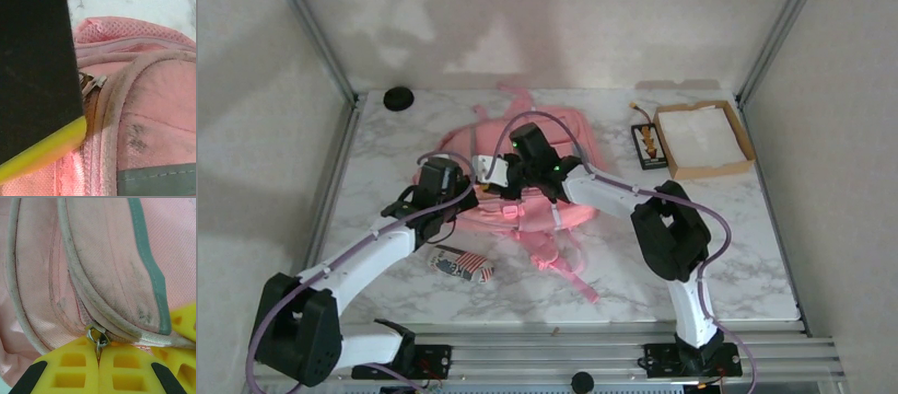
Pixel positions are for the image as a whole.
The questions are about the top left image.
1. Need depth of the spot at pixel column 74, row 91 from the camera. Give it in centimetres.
About 6.1 cm from the camera.
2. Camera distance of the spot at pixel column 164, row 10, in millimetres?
Roughly 378 mm.
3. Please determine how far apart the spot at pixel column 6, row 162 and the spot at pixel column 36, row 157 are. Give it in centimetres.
Straight line: 0.7 cm.
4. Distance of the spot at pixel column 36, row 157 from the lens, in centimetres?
7.0 cm from the camera.
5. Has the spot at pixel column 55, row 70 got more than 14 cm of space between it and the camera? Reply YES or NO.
NO.
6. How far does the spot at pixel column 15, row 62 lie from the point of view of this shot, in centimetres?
Somewhere near 5.1 cm.
